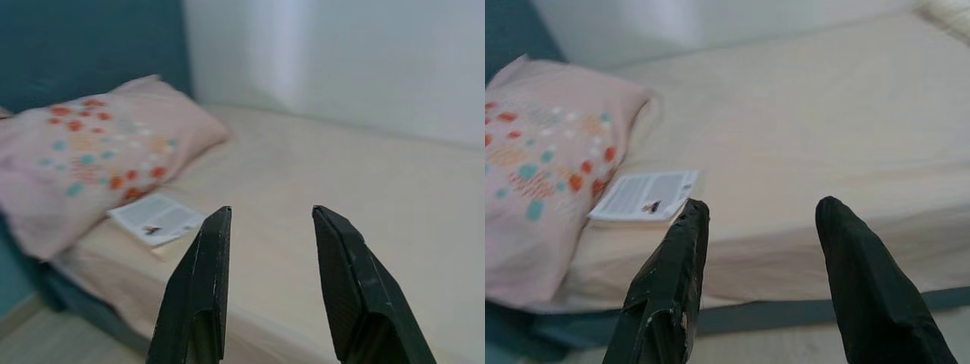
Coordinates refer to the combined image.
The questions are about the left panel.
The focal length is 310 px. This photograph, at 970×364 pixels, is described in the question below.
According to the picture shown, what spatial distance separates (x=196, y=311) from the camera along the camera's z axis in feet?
0.22

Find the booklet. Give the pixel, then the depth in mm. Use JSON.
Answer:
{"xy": [157, 219], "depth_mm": 699}

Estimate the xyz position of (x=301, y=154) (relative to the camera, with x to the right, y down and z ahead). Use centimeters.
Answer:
(17.7, -6.8, 91.7)

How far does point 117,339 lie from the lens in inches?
35.23

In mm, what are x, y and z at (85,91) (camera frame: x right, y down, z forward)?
(-465, -257, 912)

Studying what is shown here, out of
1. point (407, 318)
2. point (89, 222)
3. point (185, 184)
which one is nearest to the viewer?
point (407, 318)

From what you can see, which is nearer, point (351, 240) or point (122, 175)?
point (351, 240)

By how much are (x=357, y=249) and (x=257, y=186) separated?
720 mm

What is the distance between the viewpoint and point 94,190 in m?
0.71

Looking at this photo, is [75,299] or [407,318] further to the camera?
[75,299]

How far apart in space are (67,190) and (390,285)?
0.74 metres

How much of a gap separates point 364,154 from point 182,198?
0.54 meters

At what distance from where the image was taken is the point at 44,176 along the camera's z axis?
0.67 m

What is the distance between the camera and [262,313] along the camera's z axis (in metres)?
0.51

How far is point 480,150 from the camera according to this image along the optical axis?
905 mm

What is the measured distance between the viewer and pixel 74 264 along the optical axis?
71.5 centimetres

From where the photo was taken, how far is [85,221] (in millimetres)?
697
